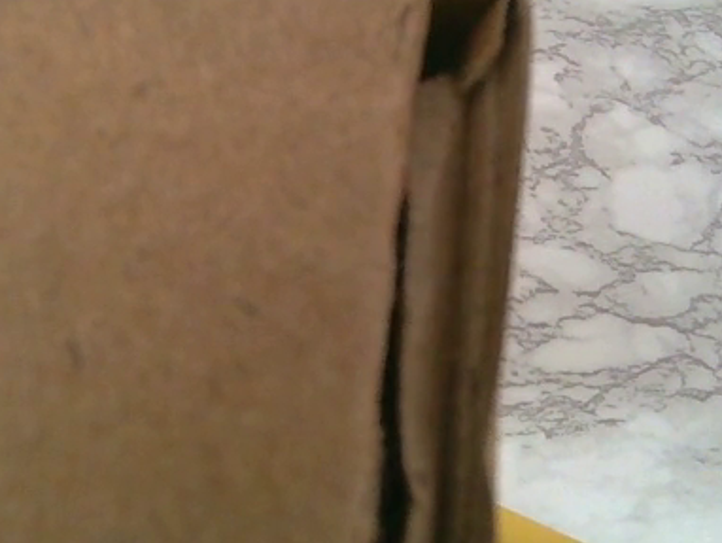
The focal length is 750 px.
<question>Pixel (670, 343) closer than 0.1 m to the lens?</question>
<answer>no</answer>
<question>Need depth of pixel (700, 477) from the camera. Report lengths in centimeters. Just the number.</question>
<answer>19.7</answer>
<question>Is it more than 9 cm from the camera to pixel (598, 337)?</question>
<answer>yes</answer>
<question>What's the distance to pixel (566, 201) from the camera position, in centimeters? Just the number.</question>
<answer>20.6</answer>
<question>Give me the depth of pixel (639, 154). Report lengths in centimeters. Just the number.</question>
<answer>21.3</answer>
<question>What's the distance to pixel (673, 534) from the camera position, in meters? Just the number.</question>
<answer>0.193</answer>
